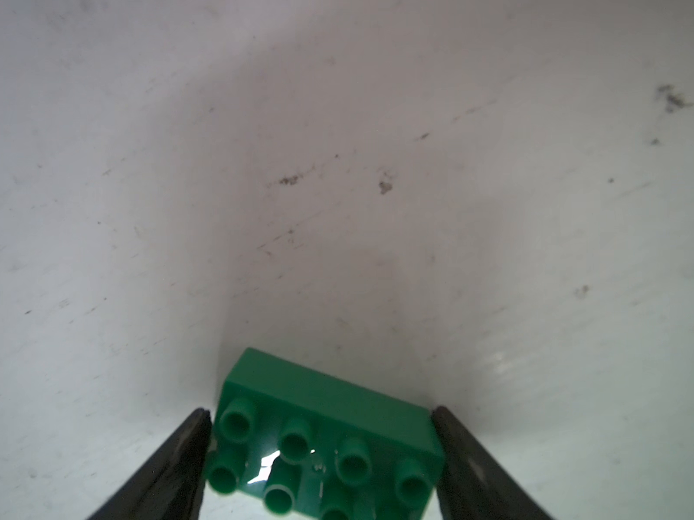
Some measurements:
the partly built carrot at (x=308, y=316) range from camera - Not in view.
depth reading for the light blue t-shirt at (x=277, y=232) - Not visible.
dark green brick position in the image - (x=335, y=395)
